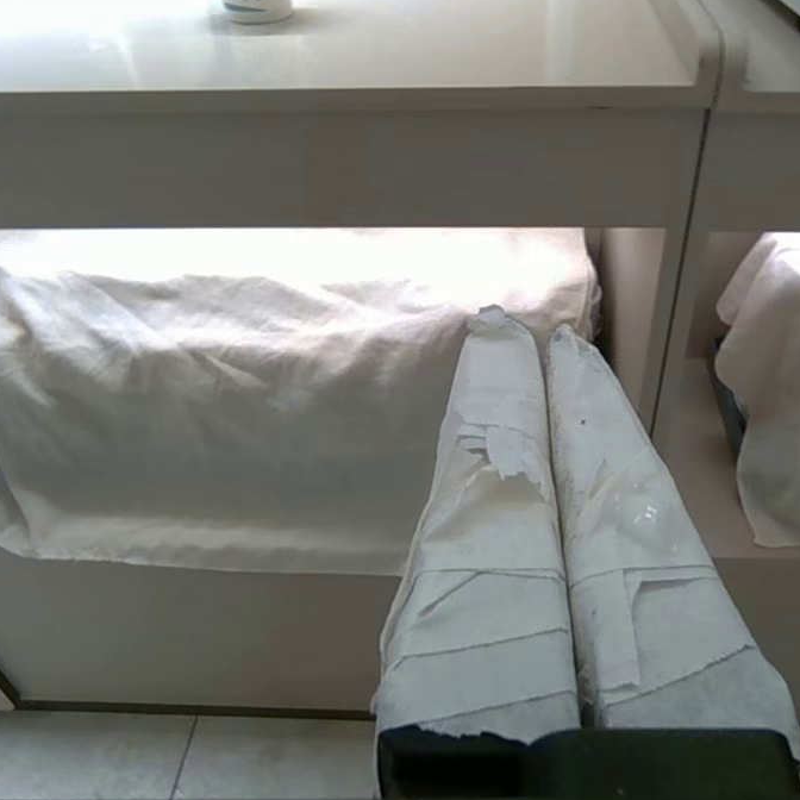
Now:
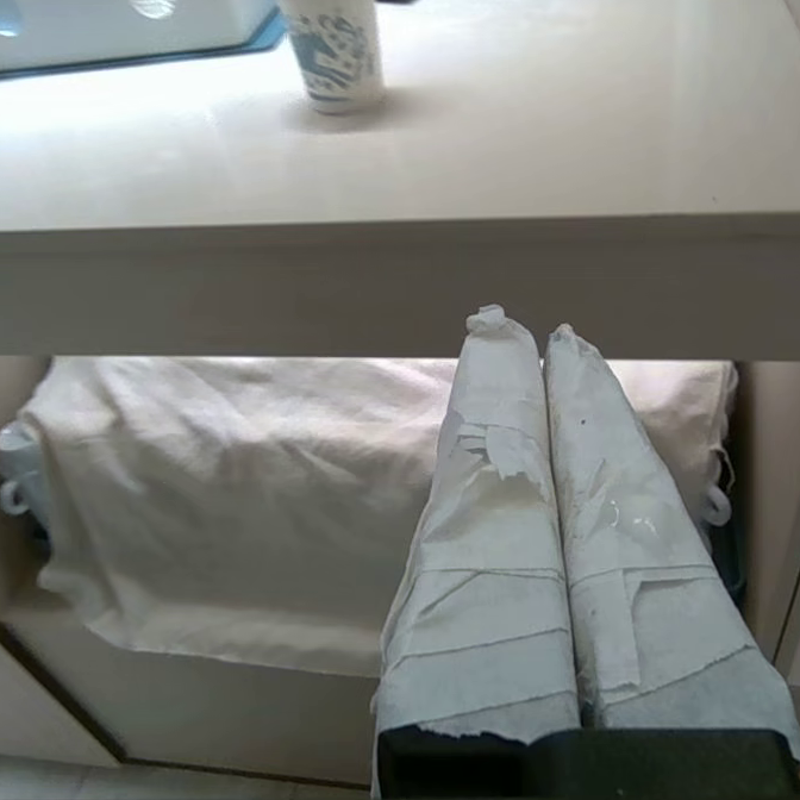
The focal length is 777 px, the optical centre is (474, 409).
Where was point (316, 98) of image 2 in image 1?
[231, 8]
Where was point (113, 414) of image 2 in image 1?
[21, 330]
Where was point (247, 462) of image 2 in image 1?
[155, 370]
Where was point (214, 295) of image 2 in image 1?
[142, 162]
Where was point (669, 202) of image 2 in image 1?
[530, 79]
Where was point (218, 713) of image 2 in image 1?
[121, 634]
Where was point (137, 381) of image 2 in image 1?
[45, 299]
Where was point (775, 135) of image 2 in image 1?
[615, 42]
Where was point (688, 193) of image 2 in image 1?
[545, 74]
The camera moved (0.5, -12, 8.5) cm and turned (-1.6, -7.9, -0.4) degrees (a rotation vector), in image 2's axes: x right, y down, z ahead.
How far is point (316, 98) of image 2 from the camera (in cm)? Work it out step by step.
Match in image 1: (231, 8)
Lens distortion: small
Corrected for the turn = (231, 8) rotated by (1.6, 7.9, 0.4) degrees = (345, -8)
Disparity in y = -8 - 98 = -106 px
Pixels from centre = -8 - 409 = -417 px
Depth = (focal length * move down - pixels from centre * move ahead) / disparity = (777 * (-12) - (-417) * 8.5) / (-106) = (-9324 - (-3544.5)) / (-106) = -5779.5 / (-106) = 54.5 cm
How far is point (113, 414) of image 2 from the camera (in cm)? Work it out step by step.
Match in image 1: (21, 330)
Lens distortion: small
Corrected for the turn = (21, 330) rotated by (1.6, 7.9, 0.4) degrees = (154, 311)
Disparity in y = 311 - 414 = -103 px
Pixels from centre = 311 - 409 = -98 px
Depth = (focal length * move down - pixels from centre * move ahead) / disparity = (777 * (-12) - (-98) * 8.5) / (-103) = (-9324 - (-833)) / (-103) = -8491 / (-103) = 82.4 cm
